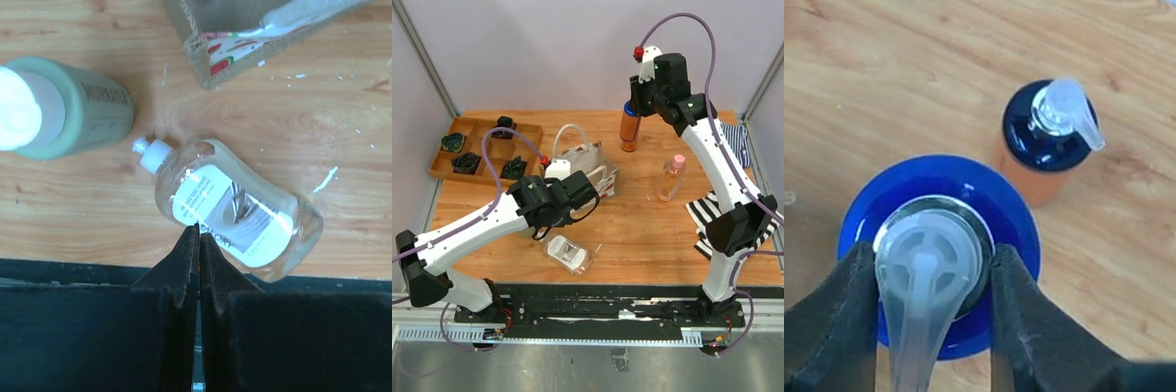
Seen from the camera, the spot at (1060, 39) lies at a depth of 499 mm.
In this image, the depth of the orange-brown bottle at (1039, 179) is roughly 369 mm.
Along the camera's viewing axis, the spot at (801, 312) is 99 mm out.
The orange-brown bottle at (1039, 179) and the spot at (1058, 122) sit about 59 mm from each other.
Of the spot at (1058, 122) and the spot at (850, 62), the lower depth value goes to the spot at (1058, 122).
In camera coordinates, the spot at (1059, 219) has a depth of 473 mm.
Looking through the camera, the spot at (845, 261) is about 131 mm away.
